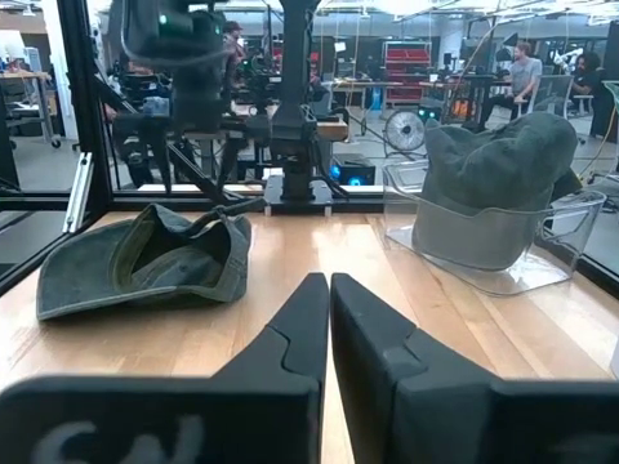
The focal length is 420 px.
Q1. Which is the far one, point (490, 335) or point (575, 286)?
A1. Point (575, 286)

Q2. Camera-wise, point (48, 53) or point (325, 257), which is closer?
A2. Point (325, 257)

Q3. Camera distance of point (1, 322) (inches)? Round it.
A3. 17 inches

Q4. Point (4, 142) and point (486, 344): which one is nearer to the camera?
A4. Point (486, 344)

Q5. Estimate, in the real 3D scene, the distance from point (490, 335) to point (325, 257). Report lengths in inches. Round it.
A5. 10 inches

